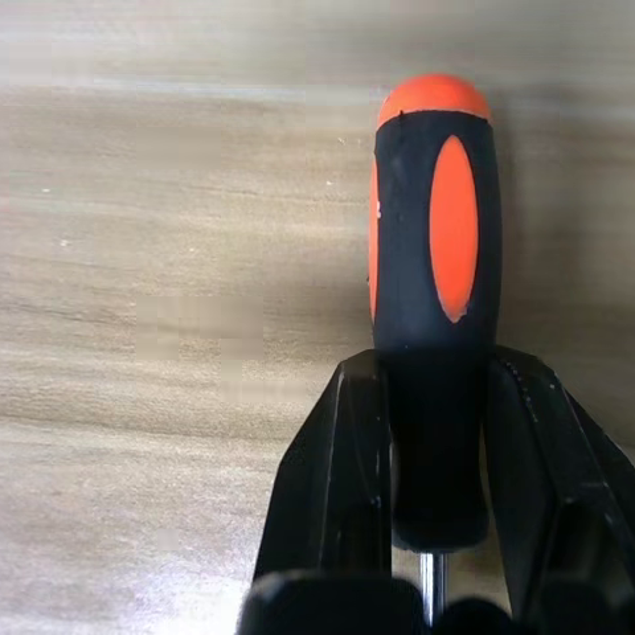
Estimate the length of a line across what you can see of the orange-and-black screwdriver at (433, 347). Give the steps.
True size ≈ 2.0 cm
Edges: (375, 347), (491, 347)
Size in pixels = 491 - 375 = 116 px
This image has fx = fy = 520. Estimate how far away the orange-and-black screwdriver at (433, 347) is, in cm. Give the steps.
Distance = focal length × true size / size in pixels = 520 × 2.0 / 116 = 9.0 cm
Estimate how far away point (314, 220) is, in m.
0.121
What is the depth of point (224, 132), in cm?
12.5
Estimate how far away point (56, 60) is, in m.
0.130
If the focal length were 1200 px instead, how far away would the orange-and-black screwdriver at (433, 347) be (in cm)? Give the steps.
Distance = focal length × true size / size in pixels = 1200 × 2.0 / 116 = 20.7 cm
